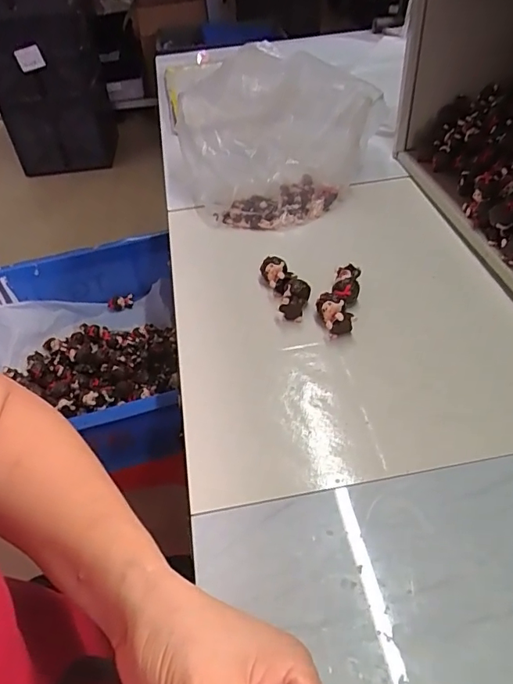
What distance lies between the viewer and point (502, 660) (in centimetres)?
26.0

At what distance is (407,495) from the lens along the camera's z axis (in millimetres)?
328

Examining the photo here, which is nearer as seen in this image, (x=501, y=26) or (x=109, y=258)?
(x=501, y=26)

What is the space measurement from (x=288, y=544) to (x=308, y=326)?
0.199 metres

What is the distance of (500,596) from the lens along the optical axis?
28.1cm

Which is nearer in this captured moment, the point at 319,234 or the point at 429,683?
the point at 429,683

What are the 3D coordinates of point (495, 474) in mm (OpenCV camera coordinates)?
(161, 89, 335)

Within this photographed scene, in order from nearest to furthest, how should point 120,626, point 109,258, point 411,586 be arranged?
point 120,626
point 411,586
point 109,258

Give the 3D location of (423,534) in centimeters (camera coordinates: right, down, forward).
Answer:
(10.4, 12.0, 31.1)

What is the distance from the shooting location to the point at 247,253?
527 mm

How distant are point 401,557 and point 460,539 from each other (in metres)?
0.040

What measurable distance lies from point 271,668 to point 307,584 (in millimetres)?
82

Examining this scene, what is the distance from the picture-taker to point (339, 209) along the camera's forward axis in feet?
1.973

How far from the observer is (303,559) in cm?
30.3

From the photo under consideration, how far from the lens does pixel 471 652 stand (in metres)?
0.263

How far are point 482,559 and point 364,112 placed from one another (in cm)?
48.5

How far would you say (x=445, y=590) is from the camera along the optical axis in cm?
28.5

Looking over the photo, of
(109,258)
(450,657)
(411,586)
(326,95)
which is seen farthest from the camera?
(109,258)

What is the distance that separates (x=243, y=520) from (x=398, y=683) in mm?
123

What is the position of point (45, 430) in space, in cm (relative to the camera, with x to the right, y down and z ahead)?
(-14.0, 5.9, 33.2)

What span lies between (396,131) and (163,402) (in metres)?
0.521

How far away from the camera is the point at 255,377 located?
18.57 inches
